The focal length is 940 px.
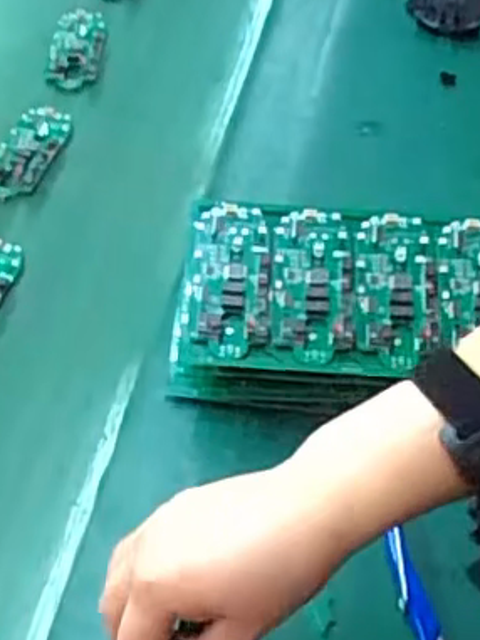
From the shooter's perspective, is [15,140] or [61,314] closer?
[61,314]

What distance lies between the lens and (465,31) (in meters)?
0.822

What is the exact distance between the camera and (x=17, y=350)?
0.623 m

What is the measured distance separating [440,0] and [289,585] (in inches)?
24.06

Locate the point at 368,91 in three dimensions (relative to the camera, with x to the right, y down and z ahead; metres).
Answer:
(0.102, -0.183, 0.762)

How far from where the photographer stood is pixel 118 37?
80.0 cm

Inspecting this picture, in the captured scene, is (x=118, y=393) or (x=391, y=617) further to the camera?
(x=118, y=393)

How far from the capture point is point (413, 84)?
0.778m

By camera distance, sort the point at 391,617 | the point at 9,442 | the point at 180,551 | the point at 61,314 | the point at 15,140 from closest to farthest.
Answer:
the point at 180,551 → the point at 391,617 → the point at 9,442 → the point at 61,314 → the point at 15,140

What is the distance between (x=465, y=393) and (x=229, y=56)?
50.6 centimetres

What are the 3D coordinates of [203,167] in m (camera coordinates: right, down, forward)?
(-0.029, -0.122, 0.750)

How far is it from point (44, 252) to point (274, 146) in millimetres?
198

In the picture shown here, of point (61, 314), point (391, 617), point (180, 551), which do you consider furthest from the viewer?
point (61, 314)

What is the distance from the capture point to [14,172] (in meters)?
0.696

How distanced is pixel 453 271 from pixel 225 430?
0.166 metres

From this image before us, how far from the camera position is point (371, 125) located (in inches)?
29.48

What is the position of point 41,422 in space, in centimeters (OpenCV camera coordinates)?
(-12.9, 6.6, 59.8)

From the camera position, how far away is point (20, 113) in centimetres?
75.2

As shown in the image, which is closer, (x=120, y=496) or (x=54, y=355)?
(x=120, y=496)

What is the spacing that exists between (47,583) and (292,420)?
0.176 metres

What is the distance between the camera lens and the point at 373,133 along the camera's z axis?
0.750 metres

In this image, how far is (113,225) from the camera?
70.3 cm

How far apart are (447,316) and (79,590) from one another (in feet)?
0.856
